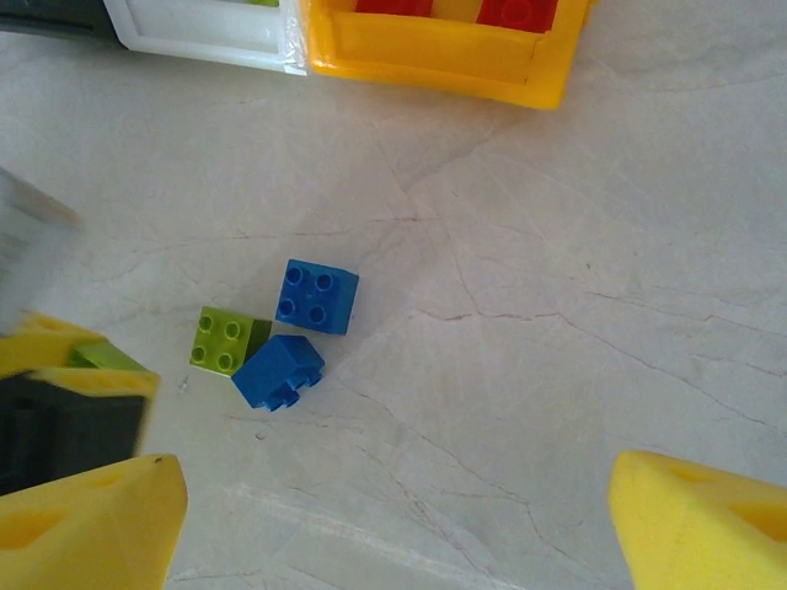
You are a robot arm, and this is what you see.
point-to-point distance the green lego at pixel (228, 338)–the square blue brick at pixel (317, 294): 2 in
